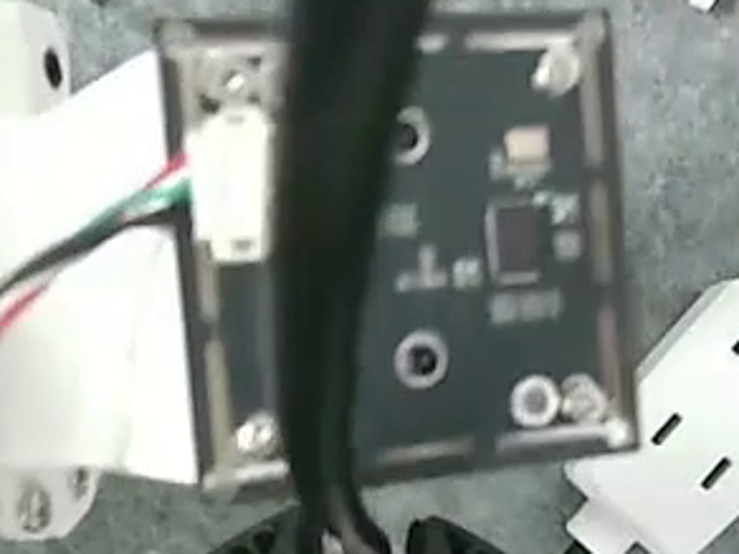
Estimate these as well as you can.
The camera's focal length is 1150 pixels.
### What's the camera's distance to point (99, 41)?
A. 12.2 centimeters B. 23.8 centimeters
B

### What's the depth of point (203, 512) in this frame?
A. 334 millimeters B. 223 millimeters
B

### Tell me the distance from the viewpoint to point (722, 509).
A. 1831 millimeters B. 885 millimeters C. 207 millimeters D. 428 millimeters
C

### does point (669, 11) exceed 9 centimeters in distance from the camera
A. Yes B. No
A

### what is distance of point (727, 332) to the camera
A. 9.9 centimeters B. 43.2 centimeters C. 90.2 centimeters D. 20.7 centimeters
D

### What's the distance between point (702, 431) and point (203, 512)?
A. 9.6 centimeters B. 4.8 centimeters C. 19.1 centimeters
A

